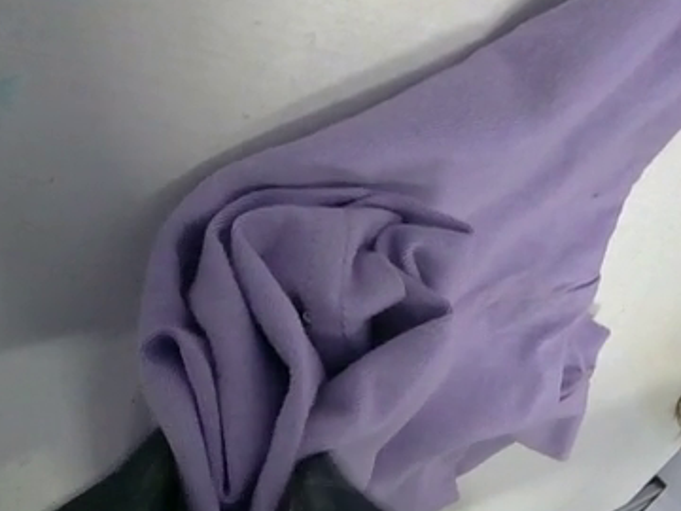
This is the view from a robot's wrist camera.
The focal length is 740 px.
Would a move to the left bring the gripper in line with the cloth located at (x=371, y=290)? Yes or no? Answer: no
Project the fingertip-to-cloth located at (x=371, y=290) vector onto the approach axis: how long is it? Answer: approx. 3.0 cm
